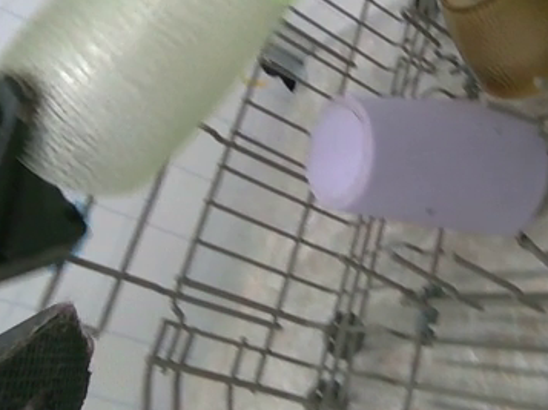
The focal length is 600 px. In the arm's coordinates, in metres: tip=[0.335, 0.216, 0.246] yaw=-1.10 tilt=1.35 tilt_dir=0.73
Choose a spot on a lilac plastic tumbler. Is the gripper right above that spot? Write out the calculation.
Lilac plastic tumbler: pixel (435, 166)
Spot straight below the gripper: below the image
Offset right in the image ≈ -0.095 m
Offset up in the image ≈ 0.163 m
Image right, in the arm's axes = (cos(yaw), sin(yaw)) = (cos(-1.10), sin(-1.10)) = (0.454, -0.891)
Image up, in the arm's axes = (-sin(yaw), cos(yaw)) = (0.891, 0.454)
Move = offset right × image right + offset up × image up = -0.095 × (0.454, -0.891) + 0.163 × (0.891, 0.454) = (0.102, 0.159) m
Target = tip + move = (0.335, 0.216) + (0.102, 0.159) = (0.437, 0.375) m
Distance to move = √(0.102² + 0.159²) = 0.189 m
Lined up (within 0.02 m)? 0.189 ≥ 0.02, so no
